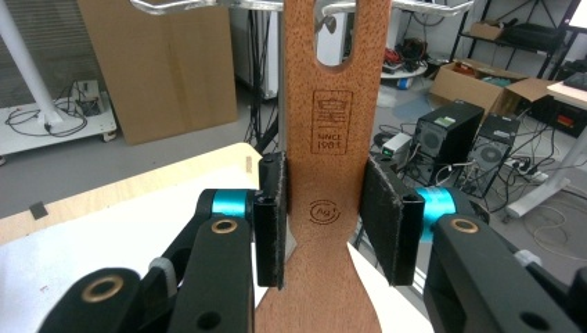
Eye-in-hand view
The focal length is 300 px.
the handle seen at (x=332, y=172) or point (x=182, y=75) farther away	Point (x=182, y=75).
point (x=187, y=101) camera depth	1.89 m.
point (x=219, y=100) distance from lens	1.98 m.
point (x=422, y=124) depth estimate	1.50 m.
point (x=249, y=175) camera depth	0.65 m.
